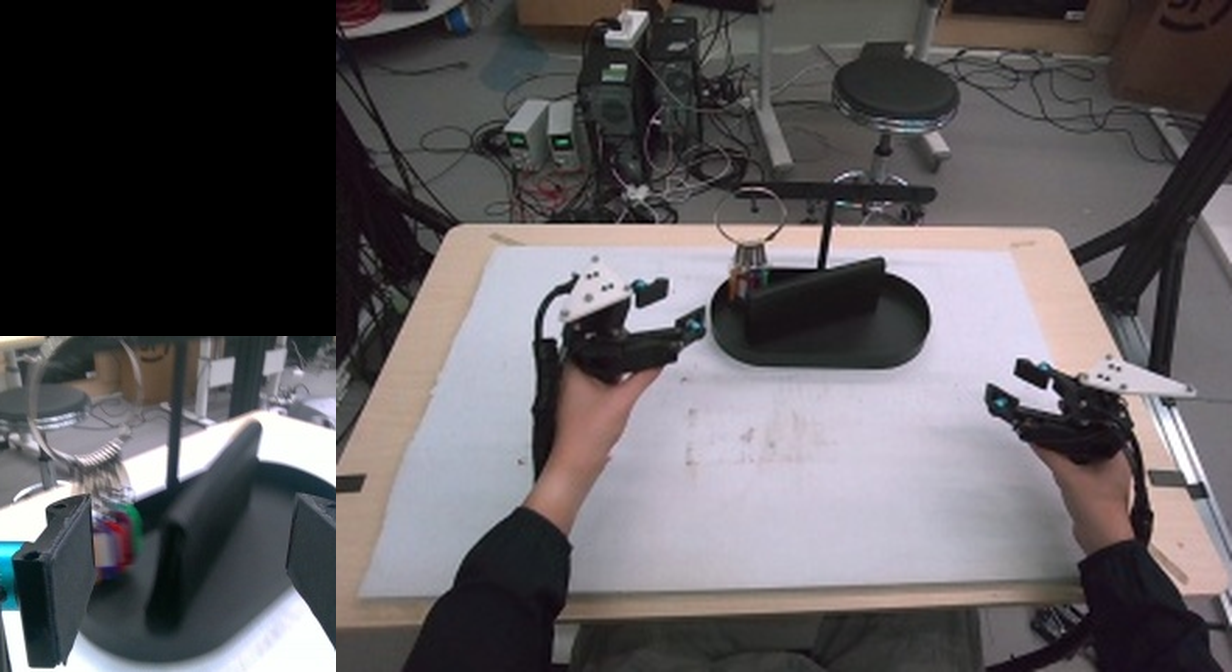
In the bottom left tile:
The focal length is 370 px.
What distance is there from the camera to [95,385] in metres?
2.765

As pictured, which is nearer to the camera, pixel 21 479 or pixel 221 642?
pixel 221 642

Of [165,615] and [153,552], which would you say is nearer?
[165,615]

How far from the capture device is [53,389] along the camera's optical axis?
3.831 ft

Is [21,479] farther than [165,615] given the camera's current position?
Yes

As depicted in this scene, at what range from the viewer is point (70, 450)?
2012mm

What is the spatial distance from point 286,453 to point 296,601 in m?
0.286

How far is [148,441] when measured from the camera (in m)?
2.169

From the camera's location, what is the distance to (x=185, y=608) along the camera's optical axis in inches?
10.92

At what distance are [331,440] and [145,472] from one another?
0.301 meters

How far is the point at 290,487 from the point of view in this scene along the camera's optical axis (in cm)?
42.5

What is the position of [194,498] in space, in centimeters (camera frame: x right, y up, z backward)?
(1.7, 0.4, -23.8)

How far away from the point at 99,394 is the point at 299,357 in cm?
211.4

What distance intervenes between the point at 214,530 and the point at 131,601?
86 millimetres

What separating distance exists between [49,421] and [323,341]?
151.68 inches

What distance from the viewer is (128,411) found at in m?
2.574

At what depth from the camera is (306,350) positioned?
12.557ft

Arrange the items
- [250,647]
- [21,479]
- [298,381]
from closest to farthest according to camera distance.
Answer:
[250,647] < [21,479] < [298,381]

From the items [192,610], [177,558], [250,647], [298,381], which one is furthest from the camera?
[298,381]

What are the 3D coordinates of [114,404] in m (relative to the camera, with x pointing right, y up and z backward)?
(-0.387, 0.716, -2.683)

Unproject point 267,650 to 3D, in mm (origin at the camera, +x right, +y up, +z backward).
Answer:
(69, -102, -253)

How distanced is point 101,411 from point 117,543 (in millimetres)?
2425

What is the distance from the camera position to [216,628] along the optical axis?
9.19 inches
